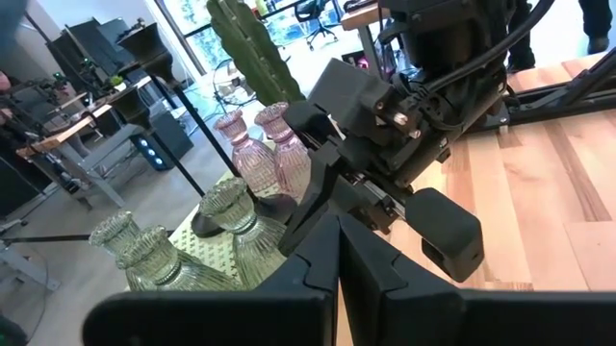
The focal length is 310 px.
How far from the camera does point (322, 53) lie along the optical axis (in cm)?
390.9

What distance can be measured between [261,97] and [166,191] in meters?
2.638

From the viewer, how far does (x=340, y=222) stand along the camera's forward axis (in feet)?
0.321

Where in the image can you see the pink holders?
(261, 144)

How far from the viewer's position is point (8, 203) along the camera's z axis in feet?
11.704

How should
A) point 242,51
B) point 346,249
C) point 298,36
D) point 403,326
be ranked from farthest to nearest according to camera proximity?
point 298,36
point 242,51
point 346,249
point 403,326

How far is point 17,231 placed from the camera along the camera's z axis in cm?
347.2

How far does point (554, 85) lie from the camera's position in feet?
1.760

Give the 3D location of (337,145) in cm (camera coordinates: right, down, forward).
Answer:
(2.1, -2.4, 23.9)

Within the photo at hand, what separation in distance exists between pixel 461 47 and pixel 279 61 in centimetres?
33.9

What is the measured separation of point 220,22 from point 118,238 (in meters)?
0.325

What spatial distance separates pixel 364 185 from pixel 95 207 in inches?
147.10

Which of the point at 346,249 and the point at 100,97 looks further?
the point at 100,97

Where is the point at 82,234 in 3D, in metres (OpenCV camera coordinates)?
(-2.060, 0.526, 2.786)

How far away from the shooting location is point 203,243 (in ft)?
1.168

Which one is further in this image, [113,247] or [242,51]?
[242,51]

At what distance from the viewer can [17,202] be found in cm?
361.3

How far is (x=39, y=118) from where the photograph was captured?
301.8 cm
